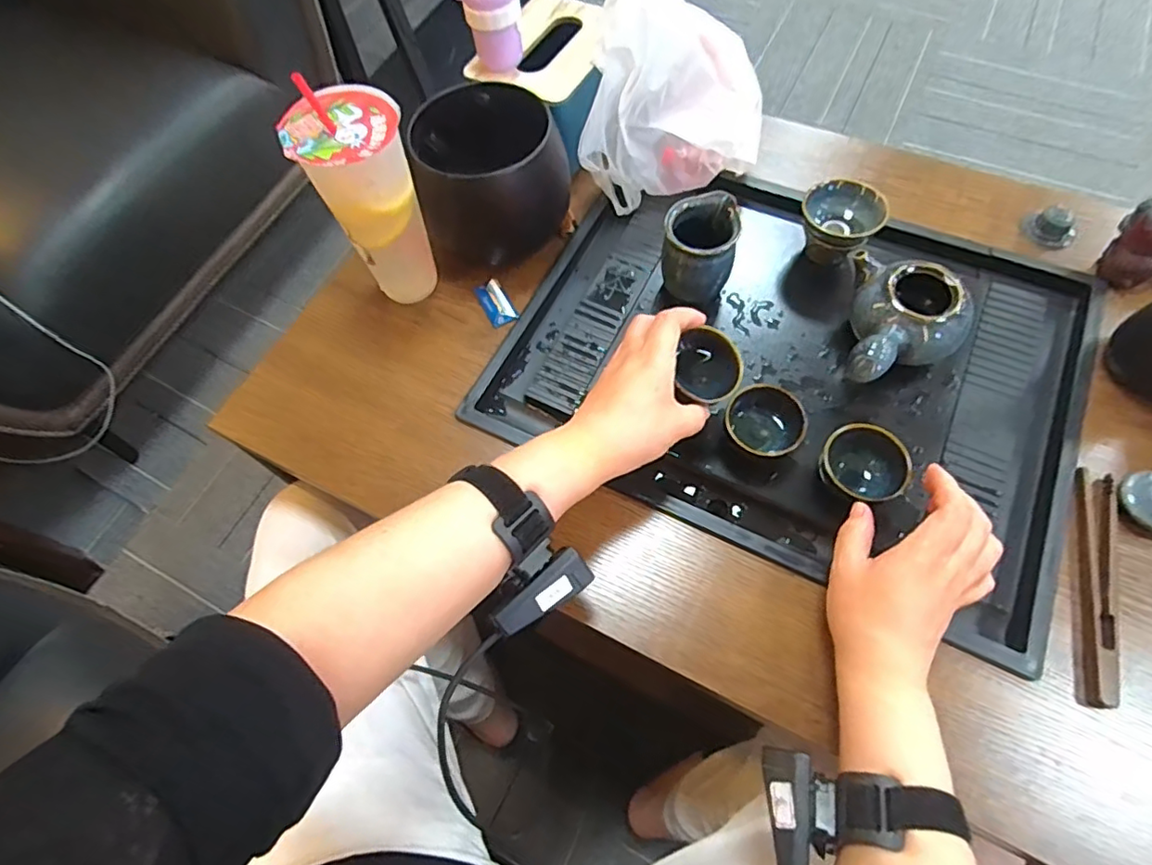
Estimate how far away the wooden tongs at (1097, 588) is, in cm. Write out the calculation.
Edges: (1089, 472), (1098, 708)
Physical span ≈ 17.2 cm
Span in the image = sqrt((1098 - 1089)^2 + (708 - 472)^2) = 236 px
Focal length ≈ 590 px
Distance = focal length * physical span / span in the image = 590 * 17.2 / 236 = 43.0 cm
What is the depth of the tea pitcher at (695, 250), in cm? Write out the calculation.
Edges: (714, 190), (704, 309)
Physical span ≈ 10.9 cm
Span in the image = sqrt((714 - 704)^2 + (309 - 190)^2) = 119 px
Distance = focal length * physical span / span in the image = 590 * 10.9 / 119 = 54.0 cm
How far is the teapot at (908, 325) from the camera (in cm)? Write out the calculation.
Edges: (865, 251), (865, 383)
Physical span ≈ 11.3 cm
Span in the image = 383 - 251 = 132 px
Distance = focal length * physical span / span in the image = 590 * 11.3 / 132 = 50.5 cm
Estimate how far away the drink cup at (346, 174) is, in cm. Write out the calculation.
Edges: (342, 84), (393, 301)
Physical span ≈ 19.2 cm
Span in the image = sqrt((393 - 342)^2 + (301 - 84)^2) = 223 px
Distance = focal length * physical span / span in the image = 590 * 19.2 / 223 = 50.8 cm
